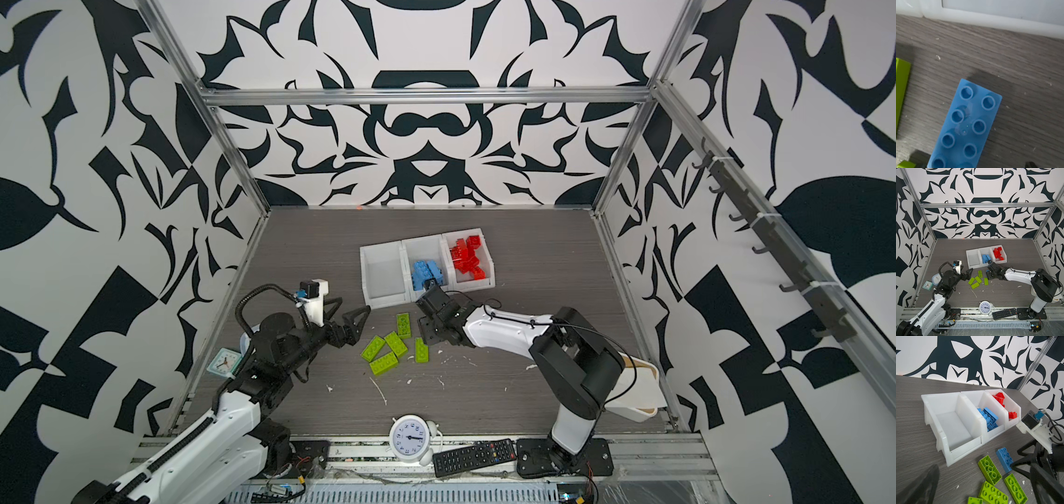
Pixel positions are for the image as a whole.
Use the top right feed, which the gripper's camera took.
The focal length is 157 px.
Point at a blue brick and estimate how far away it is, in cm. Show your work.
Pixel: (965, 131)
Endpoints: (943, 124), (985, 141)
Apparent size = √((985 − 943)² + (141 − 124)²) = 45 px
Physical size ≈ 3.1 cm
Depth = focal length × physical size ÷ apparent size = 157 × 3.1 ÷ 45 = 10.8 cm
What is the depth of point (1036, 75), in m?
0.127
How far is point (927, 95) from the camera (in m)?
0.132
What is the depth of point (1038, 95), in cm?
12.6
